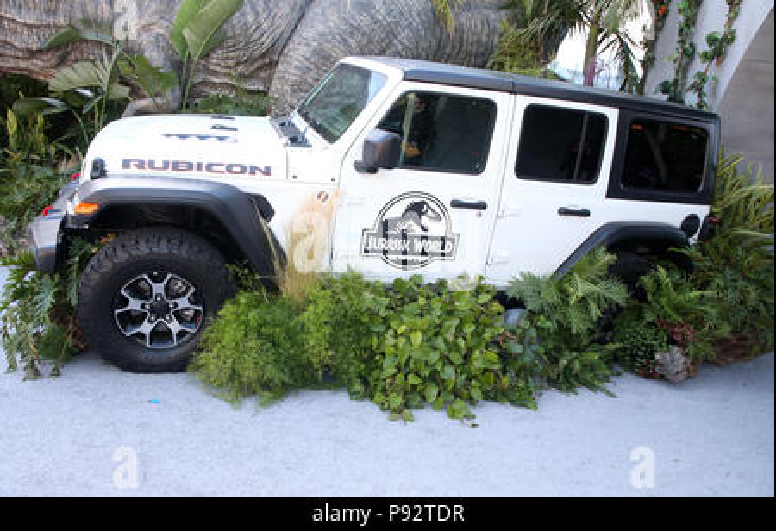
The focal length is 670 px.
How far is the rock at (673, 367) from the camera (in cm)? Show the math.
Endpoints: (673, 345), (673, 383)
Real span ~ 25.7 cm
Span in pixels = 383 - 345 = 38 px
Depth = focal length * real span / span in pixels = 670 * 25.7 / 38 = 453.1 cm
